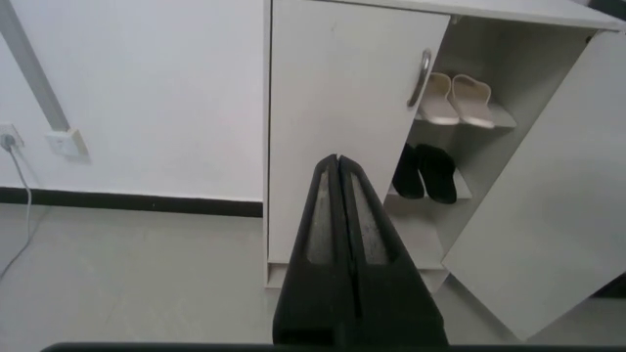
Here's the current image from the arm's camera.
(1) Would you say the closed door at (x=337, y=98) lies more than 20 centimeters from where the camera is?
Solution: yes
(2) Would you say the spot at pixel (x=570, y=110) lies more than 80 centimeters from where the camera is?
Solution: no
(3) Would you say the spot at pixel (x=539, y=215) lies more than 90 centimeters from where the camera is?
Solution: no
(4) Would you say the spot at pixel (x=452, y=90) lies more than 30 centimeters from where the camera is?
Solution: yes
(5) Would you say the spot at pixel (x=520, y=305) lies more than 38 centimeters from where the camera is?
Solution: yes
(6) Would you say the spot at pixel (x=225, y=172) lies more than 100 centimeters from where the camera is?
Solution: no
